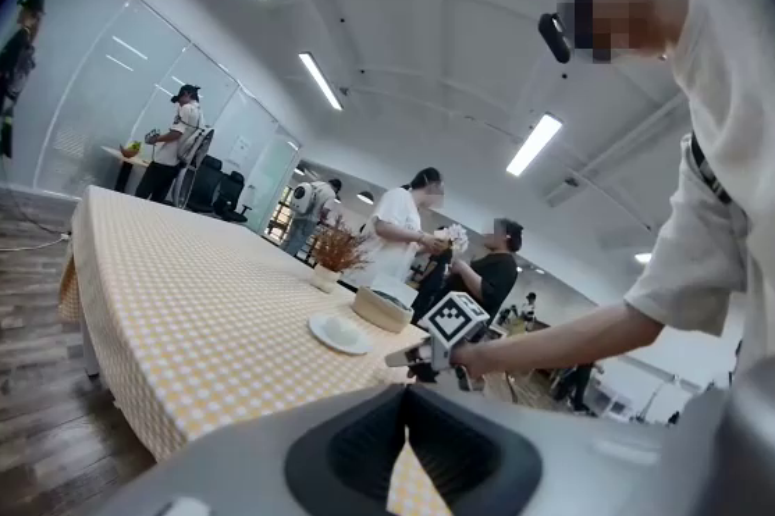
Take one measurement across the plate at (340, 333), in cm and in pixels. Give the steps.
Real size ≈ 15.5 cm
Edges: (310, 317), (368, 351)
Size in pixels = √((368 - 310)² + (351 - 317)²) = 67 px
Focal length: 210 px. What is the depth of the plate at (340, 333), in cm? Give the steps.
Depth = focal length × real size / size in pixels = 210 × 15.5 / 67 = 48.6 cm
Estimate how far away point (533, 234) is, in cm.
362.0
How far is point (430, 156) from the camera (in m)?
3.734
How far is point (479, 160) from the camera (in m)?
3.623
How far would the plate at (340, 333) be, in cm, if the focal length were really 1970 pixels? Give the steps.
Depth = focal length × real size / size in pixels = 1970 × 15.5 / 67 = 455.7 cm
